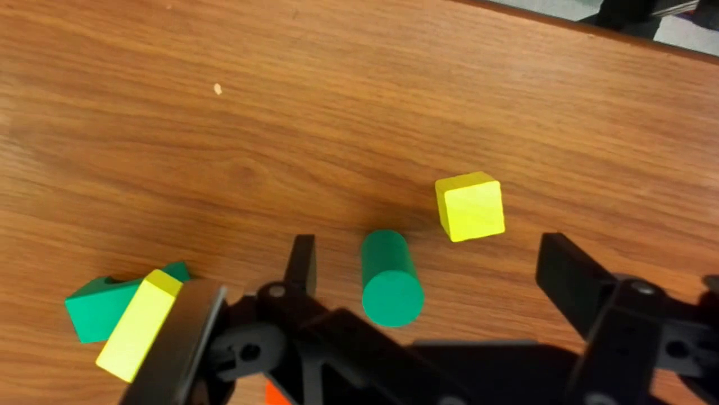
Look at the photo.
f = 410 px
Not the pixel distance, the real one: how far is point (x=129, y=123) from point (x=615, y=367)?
25.3 centimeters
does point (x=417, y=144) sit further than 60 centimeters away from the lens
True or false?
false
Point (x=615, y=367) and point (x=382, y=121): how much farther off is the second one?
15.3 centimeters
